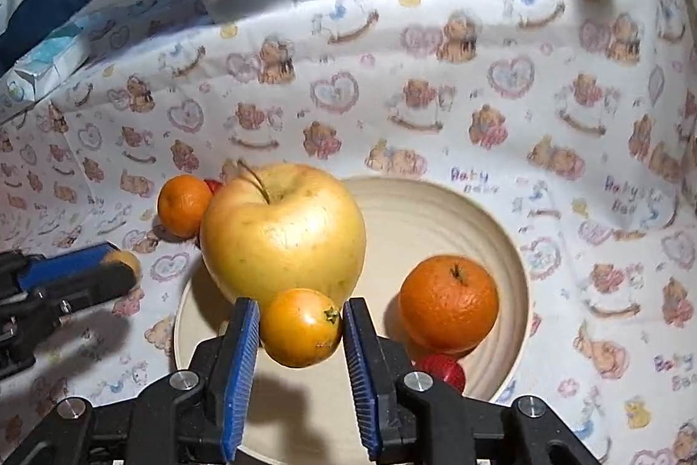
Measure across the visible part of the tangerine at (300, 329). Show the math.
Actual span ≈ 2.6 cm
Opposite edges: (300, 288), (300, 368)
Span in the image = 368 - 288 = 80 px
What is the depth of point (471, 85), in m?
0.24
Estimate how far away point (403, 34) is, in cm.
22.9
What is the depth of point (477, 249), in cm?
20.8
